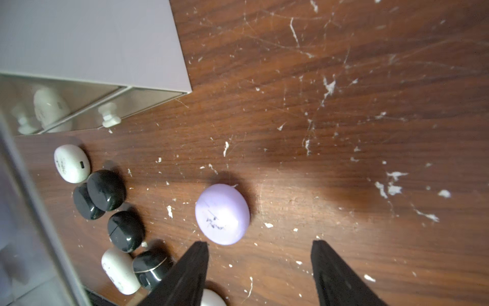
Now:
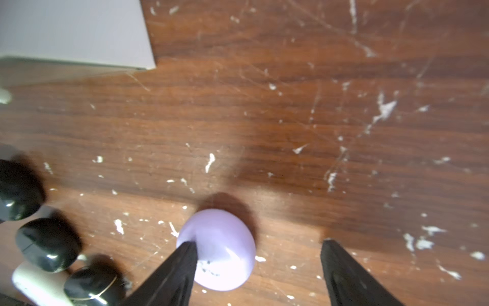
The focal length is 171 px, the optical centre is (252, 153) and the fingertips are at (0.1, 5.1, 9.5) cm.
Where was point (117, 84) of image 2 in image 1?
[171, 107]
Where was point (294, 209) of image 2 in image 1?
[286, 175]
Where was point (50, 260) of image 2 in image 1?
[126, 242]
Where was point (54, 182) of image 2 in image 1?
[132, 182]
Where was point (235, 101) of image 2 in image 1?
[237, 103]
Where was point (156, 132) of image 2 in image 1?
[192, 134]
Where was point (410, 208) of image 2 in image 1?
[371, 158]
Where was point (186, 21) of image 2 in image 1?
[206, 63]
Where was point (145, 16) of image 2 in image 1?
[186, 65]
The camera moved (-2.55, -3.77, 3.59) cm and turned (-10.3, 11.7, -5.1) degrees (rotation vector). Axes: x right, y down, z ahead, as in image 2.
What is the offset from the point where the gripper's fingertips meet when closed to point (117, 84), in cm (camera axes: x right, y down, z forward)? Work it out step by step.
Match in image 1: (171, 107)
Lens distortion: small
Without the rotation = (171, 107) rotated by (10.3, -11.7, 5.1) degrees = (121, 52)
Shift in y = 52 - 84 = -32 px
Pixels from centre = 52 - 153 = -101 px
Depth = (focal length · move down - pixels from centre · move ahead) / shift = (171 · (-3.77) - (-101) · 3.59) / (-32) = (-644.67 - (-362.59)) / (-32) = -282.08 / (-32) = 8.8 cm
Right of the camera ≈ -7.0 cm
Down from the camera ≈ -3.3 cm
Offset = (right, down, depth) - fingertips = (-7.0, -3.3, 8.8) - (0.1, 5.1, 9.5) = (-7.1, -8.4, -0.7) cm
Between the fingers? no
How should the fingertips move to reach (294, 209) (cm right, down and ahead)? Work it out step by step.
Match in image 1: (286, 175)
Lens distortion: small
Without the rotation = (286, 175) rotated by (10.3, -11.7, 5.1) degrees = (250, 145)
Shift in y = 145 - 209 = -64 px
Pixels from centre = 145 - 153 = -8 px
Depth = (focal length · move down - pixels from centre · move ahead) / shift = (171 · (-3.77) - (-8) · 3.59) / (-64) = (-644.67 - (-28.72)) / (-64) = -615.95 / (-64) = 9.6 cm
Right of the camera ≈ 2.4 cm
Down from the camera ≈ 2.9 cm
Offset = (right, down, depth) - fingertips = (2.4, 2.9, 9.6) - (0.1, 5.1, 9.5) = (2.3, -2.2, 0.1) cm
Between the fingers? no
